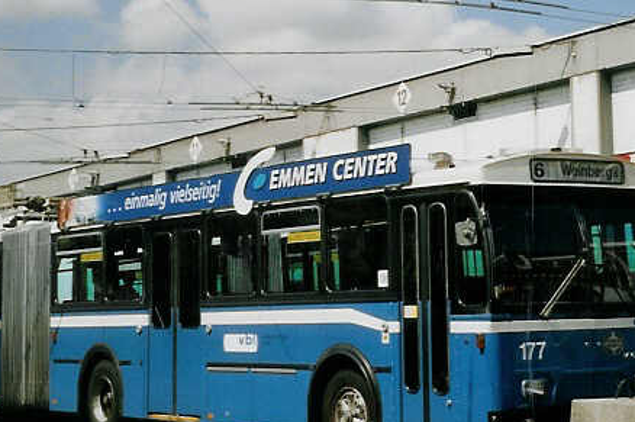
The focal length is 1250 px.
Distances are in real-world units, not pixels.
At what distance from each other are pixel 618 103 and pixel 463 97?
16.6 feet

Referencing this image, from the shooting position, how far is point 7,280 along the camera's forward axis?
1923cm

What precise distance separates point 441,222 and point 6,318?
9.69 metres

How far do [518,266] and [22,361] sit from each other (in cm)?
998

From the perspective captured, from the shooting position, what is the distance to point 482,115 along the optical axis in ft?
95.7

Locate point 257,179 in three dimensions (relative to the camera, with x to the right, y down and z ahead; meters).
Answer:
(-0.68, -0.37, 14.36)

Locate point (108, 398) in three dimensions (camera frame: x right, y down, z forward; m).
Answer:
(-2.78, 2.49, 17.28)

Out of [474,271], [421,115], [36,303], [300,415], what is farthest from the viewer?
[421,115]

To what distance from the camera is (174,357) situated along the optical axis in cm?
1566

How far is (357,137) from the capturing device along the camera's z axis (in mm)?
33270

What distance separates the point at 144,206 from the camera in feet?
53.8

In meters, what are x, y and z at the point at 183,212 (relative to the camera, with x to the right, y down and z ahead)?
(-1.64, 0.01, 15.64)

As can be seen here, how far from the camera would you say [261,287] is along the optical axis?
14037 mm

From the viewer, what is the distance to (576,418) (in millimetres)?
10208

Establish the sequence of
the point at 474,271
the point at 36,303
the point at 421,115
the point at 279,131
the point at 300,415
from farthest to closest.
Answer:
the point at 279,131, the point at 421,115, the point at 36,303, the point at 300,415, the point at 474,271

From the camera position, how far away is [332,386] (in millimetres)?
12975

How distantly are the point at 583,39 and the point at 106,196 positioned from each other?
12258mm

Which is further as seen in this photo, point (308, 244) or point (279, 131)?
point (279, 131)

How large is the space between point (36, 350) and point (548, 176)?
9.65 m

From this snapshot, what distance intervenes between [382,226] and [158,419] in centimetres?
511

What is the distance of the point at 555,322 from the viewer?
11.2 meters

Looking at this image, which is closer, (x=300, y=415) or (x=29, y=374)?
(x=300, y=415)
